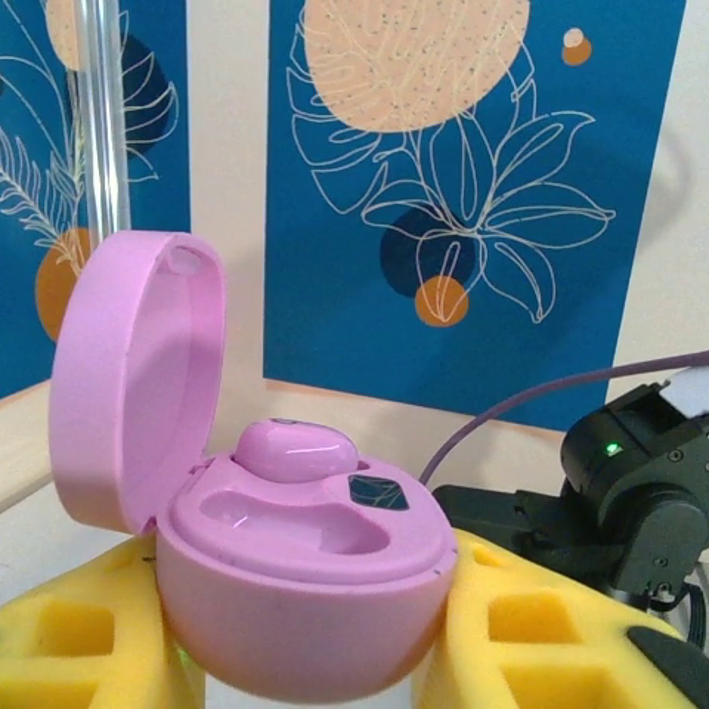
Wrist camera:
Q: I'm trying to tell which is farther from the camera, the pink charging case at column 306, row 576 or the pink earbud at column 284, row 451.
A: The pink earbud is farther.
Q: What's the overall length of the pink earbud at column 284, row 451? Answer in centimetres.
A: It measures roughly 2.0 cm.
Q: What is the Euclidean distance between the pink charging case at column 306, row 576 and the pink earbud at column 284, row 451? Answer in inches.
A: roughly 1.1 in
